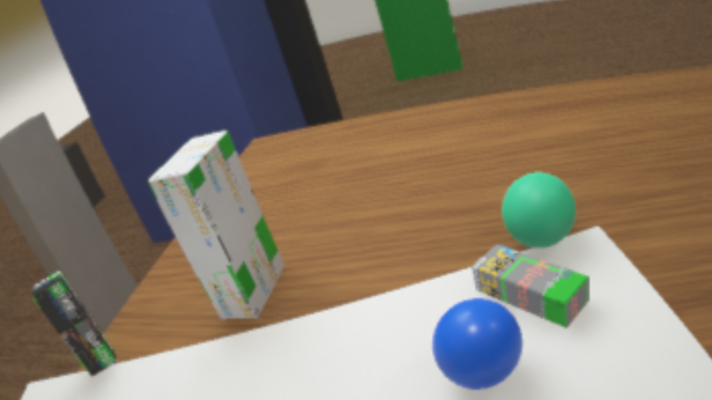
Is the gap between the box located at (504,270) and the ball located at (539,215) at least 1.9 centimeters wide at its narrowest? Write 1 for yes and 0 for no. 0
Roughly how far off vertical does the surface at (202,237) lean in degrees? 0
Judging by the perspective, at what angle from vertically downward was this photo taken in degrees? 62
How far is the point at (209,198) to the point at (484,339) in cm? 16.3
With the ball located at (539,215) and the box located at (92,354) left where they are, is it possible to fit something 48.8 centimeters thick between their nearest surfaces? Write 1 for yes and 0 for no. 0
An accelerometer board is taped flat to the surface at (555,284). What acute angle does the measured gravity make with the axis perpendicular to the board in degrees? 1
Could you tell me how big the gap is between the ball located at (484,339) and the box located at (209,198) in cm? 12.4
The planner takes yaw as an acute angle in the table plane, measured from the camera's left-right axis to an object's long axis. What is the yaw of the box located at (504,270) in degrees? 50
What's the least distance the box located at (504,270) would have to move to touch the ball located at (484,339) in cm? 2.3
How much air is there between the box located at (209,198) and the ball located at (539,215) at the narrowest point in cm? 14.7
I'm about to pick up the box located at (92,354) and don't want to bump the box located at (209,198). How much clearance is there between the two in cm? 7.7
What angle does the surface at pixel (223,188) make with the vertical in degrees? 0
